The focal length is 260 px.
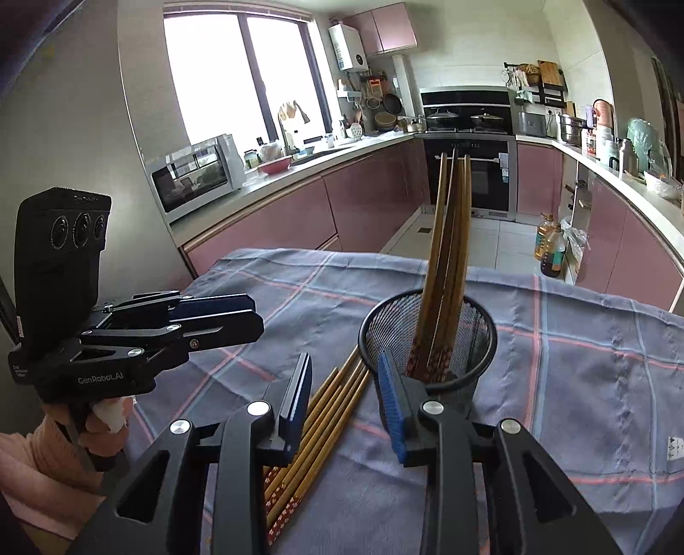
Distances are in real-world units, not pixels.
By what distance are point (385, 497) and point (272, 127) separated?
206.4cm

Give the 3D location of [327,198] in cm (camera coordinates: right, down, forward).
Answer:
(-7.6, -46.8, 119.9)

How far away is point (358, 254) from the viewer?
0.434 m

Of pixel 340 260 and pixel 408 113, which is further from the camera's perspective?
pixel 408 113

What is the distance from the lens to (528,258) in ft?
4.953

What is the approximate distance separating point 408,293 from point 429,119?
8.320 feet

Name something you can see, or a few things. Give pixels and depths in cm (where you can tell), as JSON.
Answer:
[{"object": "black mesh holder", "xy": [388, 330]}, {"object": "microwave", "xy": [193, 175], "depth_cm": 78.7}]

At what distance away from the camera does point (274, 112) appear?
157.5 centimetres

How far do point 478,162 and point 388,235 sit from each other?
107.2cm

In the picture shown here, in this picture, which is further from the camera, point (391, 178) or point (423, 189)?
point (423, 189)

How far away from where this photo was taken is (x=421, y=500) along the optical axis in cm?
14.3

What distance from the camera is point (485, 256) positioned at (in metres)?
1.638

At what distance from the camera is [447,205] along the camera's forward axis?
0.555ft

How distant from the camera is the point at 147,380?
85mm

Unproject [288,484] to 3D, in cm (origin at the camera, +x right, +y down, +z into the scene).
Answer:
(-4.5, 15.5, 17.2)

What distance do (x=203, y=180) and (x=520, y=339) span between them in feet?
3.442

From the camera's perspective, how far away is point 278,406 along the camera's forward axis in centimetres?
8.4

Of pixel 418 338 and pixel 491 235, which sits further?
pixel 491 235
